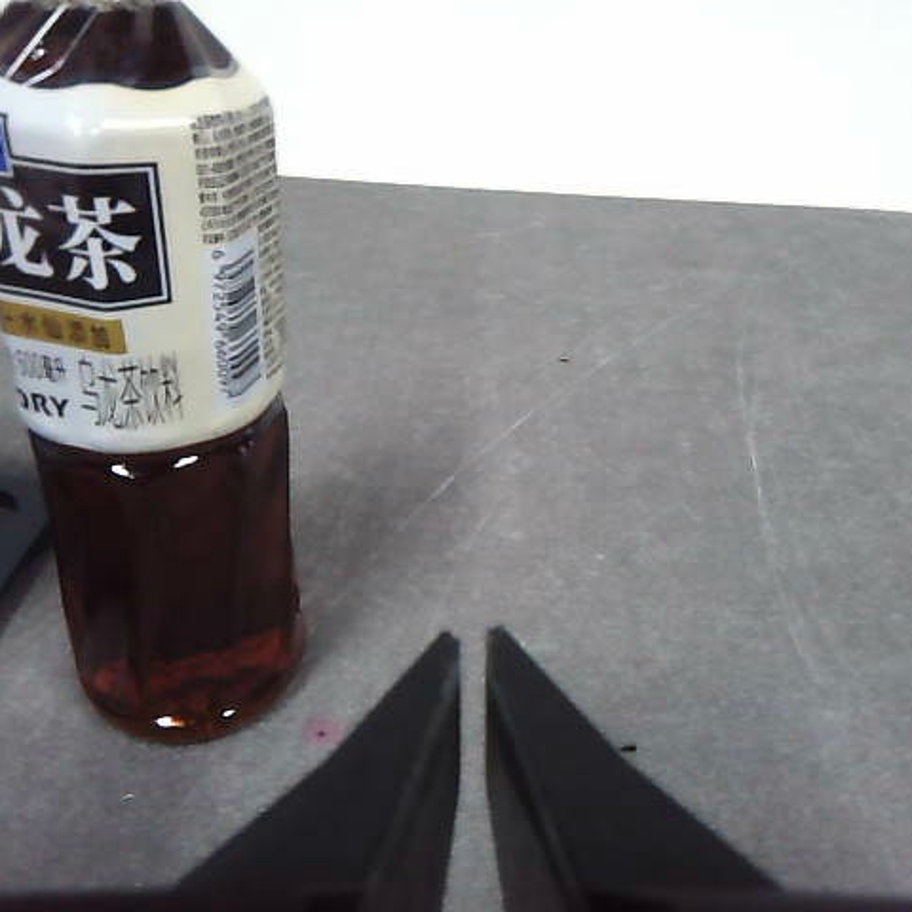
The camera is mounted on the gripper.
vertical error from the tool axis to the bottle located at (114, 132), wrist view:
7.0 cm up.
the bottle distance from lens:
14.9 cm.
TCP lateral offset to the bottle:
6.2 cm to the left.
